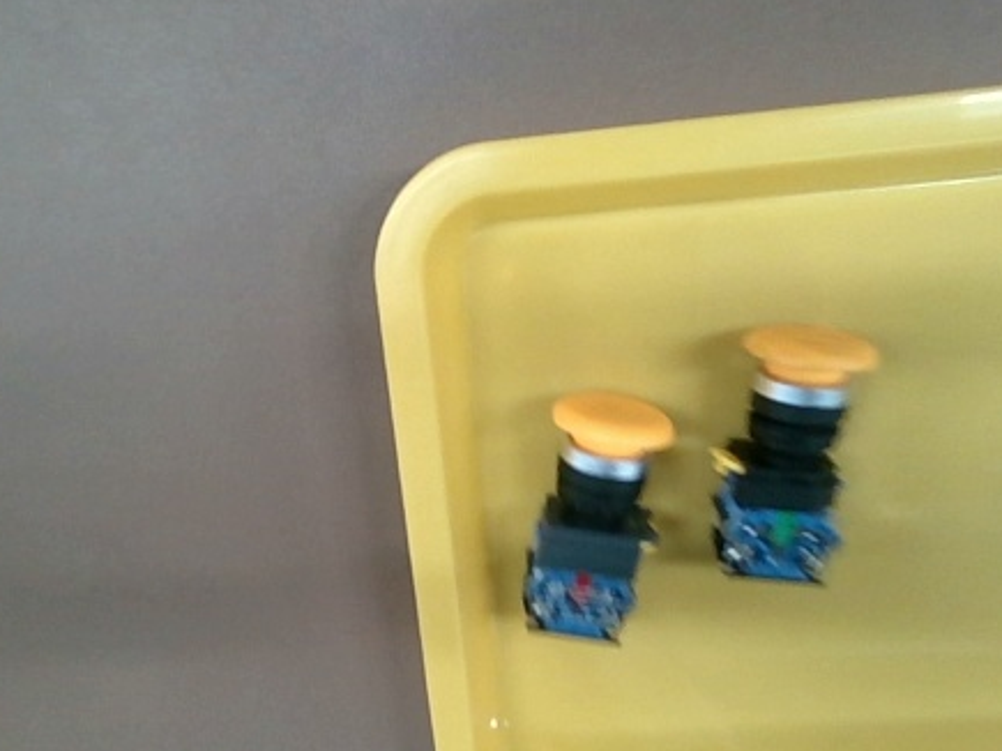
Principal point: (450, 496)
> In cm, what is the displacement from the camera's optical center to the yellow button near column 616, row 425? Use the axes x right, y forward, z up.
(5.1, 27.5, 2.2)
